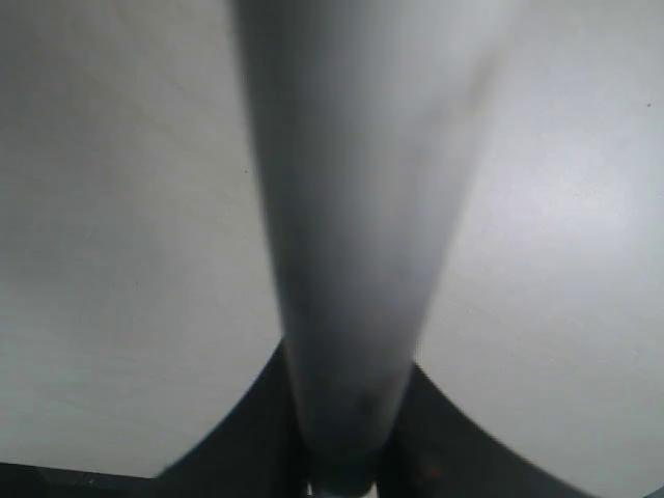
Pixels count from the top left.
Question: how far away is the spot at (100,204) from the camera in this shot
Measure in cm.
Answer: 15.9cm

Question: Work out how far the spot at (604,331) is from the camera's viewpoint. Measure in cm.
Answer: 27.1cm

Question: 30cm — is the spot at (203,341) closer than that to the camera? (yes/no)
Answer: yes

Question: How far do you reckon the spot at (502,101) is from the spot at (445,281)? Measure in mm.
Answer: 80mm

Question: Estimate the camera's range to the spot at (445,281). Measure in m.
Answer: 0.215m

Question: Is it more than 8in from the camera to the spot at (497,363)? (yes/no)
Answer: yes

